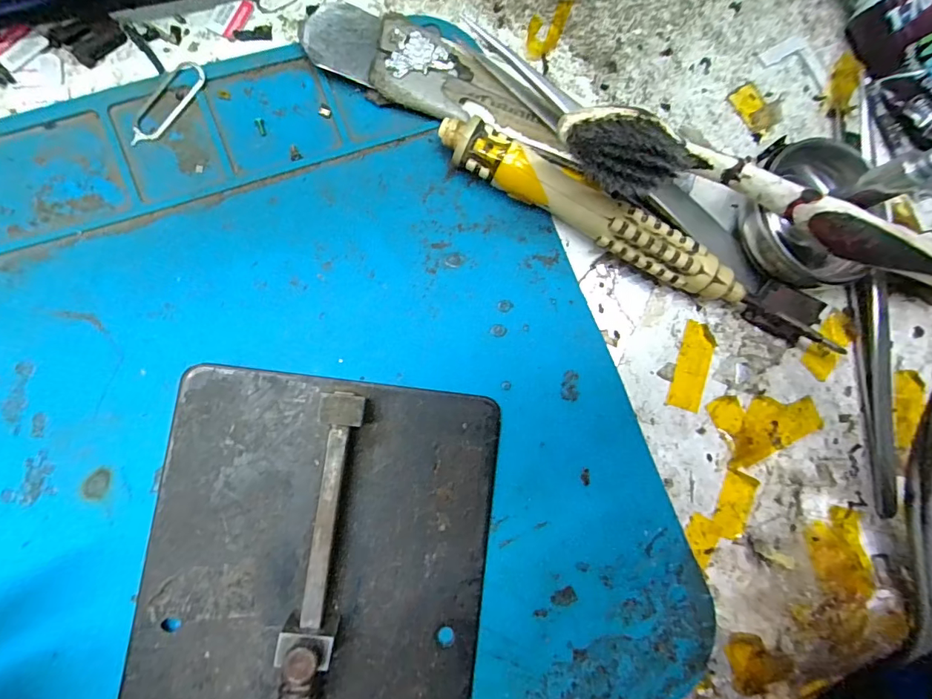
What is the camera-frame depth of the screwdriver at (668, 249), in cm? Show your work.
Edges: (439, 125), (842, 354)
Real size parallel to the image plane ≈ 12.8 cm
Size in pixels = √((842 − 439)² + (354 − 125)²) = 464 px
Focal length ≈ 440 px
Distance = focal length × real size ÷ size in pixels = 440 × 12.8 ÷ 464 = 12.1 cm
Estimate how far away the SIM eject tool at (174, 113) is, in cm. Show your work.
Edges: (199, 64), (131, 145)
Real size parallel to the image plane ≈ 2.7 cm
Size in pixels = √((199 − 131)² + (145 − 64)²) = 106 px
Distance = focal length × real size ÷ size in pixels = 440 × 2.7 ÷ 106 = 11.2 cm
